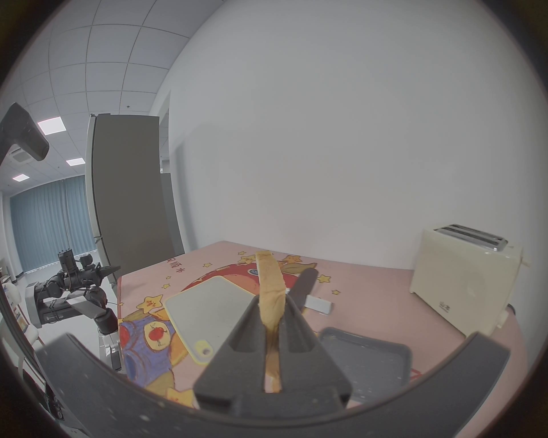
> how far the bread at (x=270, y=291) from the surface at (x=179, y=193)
146.6 cm
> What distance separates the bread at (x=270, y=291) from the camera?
6.9 cm
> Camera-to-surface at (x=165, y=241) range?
89.7 cm
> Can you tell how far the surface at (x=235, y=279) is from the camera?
43.3 cm
